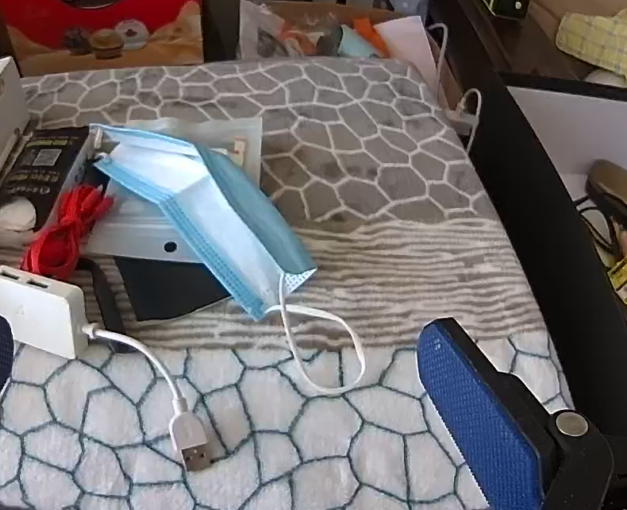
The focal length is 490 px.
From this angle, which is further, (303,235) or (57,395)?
(303,235)

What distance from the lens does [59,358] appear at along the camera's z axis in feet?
0.76

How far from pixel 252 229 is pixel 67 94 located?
0.846 ft

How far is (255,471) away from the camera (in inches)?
8.27

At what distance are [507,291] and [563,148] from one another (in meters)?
0.27

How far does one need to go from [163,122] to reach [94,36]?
1.571ft

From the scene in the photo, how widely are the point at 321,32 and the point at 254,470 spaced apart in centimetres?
72.1

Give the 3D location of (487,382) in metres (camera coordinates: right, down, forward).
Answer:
(0.035, 0.026, 0.090)

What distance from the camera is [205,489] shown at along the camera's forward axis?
0.660 feet

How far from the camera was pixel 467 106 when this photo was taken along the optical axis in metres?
0.60

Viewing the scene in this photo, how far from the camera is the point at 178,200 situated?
26.7cm

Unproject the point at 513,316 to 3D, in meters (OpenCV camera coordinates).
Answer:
(0.122, 0.040, 0.278)

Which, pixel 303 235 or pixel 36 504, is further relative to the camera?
pixel 303 235

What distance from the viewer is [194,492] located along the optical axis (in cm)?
19.9

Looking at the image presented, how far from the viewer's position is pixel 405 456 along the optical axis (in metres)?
0.22

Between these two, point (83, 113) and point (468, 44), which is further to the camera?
point (468, 44)

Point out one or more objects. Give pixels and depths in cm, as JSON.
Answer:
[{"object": "white USB hub", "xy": [36, 307], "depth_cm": 21.6}, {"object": "blanket-covered table", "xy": [347, 156], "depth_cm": 35.5}, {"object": "dark flat pouch", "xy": [171, 287], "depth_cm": 26.5}, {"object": "black mask package", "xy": [40, 175], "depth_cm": 27.7}]

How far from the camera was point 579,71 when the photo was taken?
2.539ft
